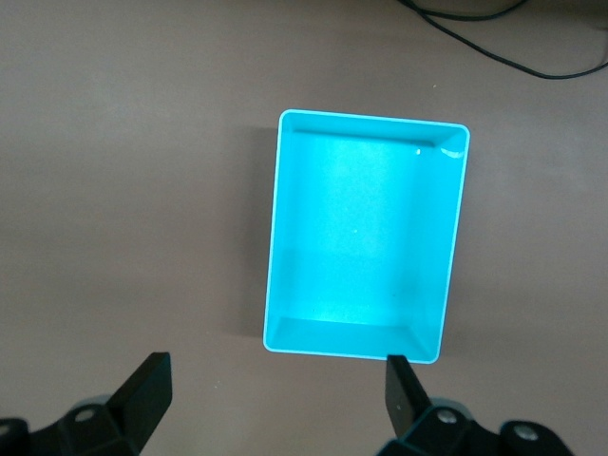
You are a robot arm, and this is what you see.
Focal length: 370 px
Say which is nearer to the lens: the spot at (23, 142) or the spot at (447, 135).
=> The spot at (447, 135)
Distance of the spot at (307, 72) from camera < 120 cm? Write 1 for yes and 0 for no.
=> 1
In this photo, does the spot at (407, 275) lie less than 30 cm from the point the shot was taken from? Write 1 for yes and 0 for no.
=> 0
